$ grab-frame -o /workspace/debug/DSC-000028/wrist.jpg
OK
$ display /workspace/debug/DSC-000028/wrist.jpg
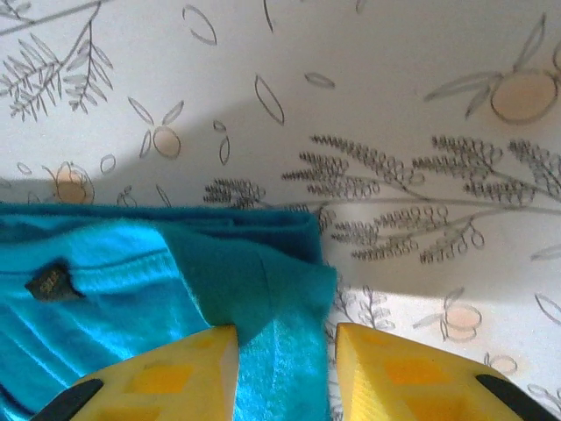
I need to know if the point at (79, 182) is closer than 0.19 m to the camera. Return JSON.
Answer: {"estimate": true}
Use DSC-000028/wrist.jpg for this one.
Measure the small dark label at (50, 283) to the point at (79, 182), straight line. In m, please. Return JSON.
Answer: {"estimate_m": 0.036}
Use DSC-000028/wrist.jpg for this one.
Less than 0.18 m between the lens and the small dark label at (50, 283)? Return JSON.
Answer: {"estimate": true}
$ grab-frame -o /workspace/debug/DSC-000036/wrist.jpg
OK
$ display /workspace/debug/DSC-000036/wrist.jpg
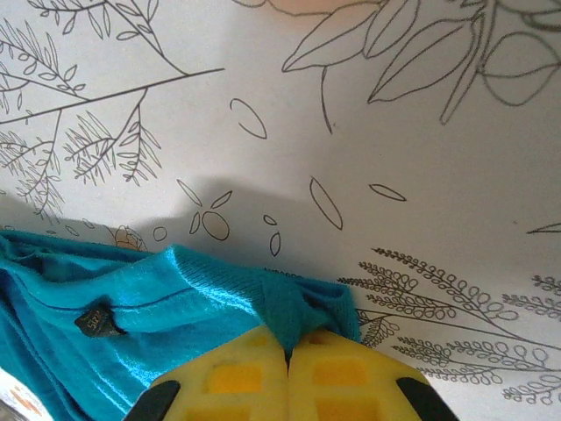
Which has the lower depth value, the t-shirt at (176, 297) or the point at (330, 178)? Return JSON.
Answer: {"estimate": "point at (330, 178)"}
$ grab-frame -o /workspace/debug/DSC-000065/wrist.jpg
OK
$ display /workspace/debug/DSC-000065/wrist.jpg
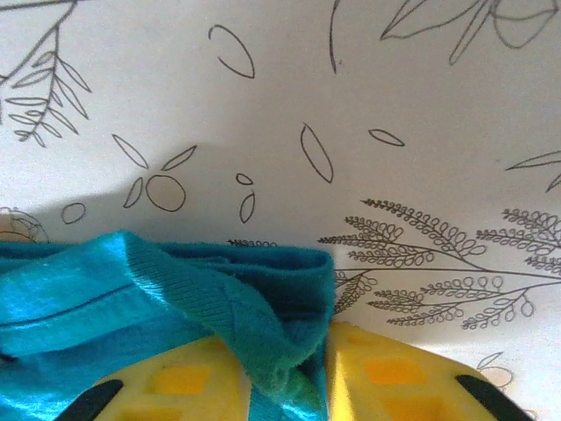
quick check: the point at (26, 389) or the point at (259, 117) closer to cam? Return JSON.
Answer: {"estimate": "point at (259, 117)"}
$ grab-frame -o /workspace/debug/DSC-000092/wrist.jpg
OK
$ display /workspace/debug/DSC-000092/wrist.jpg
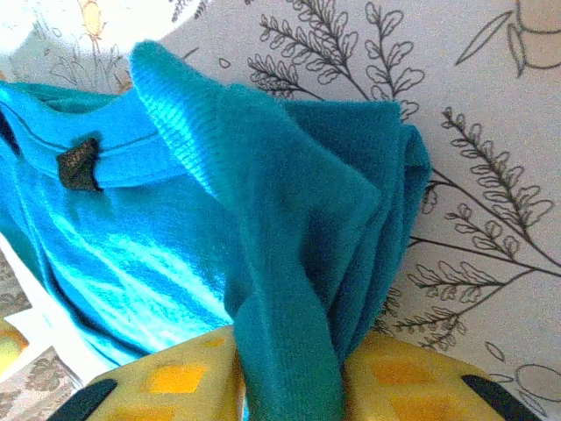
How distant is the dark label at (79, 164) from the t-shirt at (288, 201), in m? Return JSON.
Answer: {"estimate_m": 0.073}
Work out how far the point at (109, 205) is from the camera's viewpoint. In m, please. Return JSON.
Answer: {"estimate_m": 0.101}
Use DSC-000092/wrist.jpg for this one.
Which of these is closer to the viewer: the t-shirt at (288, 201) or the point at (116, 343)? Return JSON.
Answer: {"estimate": "t-shirt at (288, 201)"}
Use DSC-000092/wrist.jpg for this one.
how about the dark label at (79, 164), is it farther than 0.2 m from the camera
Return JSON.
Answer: {"estimate": false}
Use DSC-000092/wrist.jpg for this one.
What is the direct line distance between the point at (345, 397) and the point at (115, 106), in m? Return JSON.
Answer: {"estimate_m": 0.090}
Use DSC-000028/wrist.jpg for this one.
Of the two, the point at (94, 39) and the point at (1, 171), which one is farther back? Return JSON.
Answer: {"estimate": "point at (1, 171)"}
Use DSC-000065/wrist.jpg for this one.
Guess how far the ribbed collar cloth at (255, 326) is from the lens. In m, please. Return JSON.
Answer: {"estimate_m": 0.068}
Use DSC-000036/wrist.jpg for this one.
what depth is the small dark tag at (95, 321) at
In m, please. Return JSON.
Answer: {"estimate_m": 0.121}
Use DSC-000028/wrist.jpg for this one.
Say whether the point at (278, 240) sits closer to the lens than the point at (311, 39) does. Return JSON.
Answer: {"estimate": false}
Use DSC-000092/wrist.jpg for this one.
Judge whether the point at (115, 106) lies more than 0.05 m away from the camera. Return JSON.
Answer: {"estimate": true}
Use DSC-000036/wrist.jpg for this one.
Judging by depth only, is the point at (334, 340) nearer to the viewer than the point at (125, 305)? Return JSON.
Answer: {"estimate": true}
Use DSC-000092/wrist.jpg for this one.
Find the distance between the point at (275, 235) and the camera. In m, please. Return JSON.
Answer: {"estimate_m": 0.063}
